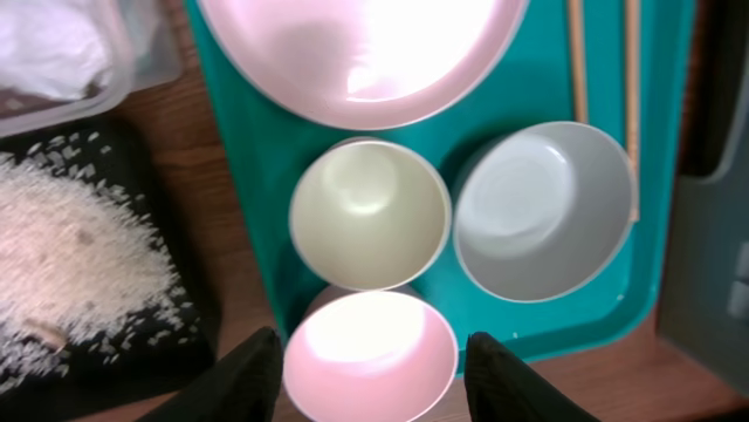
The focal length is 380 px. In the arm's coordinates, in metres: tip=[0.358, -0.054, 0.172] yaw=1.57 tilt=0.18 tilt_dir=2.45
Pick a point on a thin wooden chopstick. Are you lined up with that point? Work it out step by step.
Thin wooden chopstick: at (576, 21)
Going straight down, the gripper lands at: (345, 183)
Gap right in the picture ≈ 0.150 m
Gap up in the picture ≈ 0.103 m
Picture right, in the arm's axes = (cos(yaw), sin(yaw)) = (cos(1.57), sin(1.57)) = (0.001, 1.000)
Picture up, in the arm's axes = (-sin(yaw), cos(yaw)) = (-1.000, 0.001)
Move = gap right × picture right + gap up × picture up = 0.150 × (0.001, 1.000) + 0.103 × (-1.000, 0.001) = (-0.103, 0.150) m
Goal = tip + move = (0.358, -0.054) + (-0.103, 0.150) = (0.255, 0.096) m
Length of the move = √((-0.103)² + 0.150²) = 0.182 m
Lined up (within 0.02 m)? 0.182 ≥ 0.02, so no
